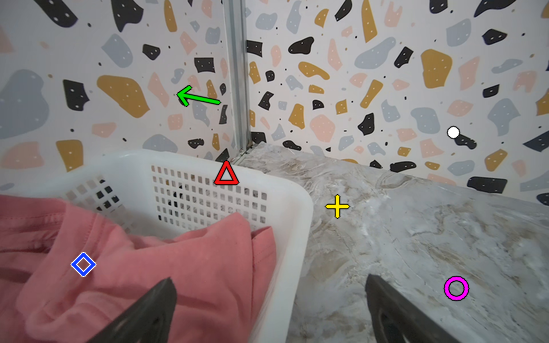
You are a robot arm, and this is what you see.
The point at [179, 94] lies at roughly 12.8 inches from the camera.
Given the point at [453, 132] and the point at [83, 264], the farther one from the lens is the point at [453, 132].
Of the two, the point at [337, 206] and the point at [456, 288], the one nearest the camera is the point at [456, 288].
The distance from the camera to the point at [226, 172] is 8.5 inches.
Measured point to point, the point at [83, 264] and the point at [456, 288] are 14.4 inches apart.
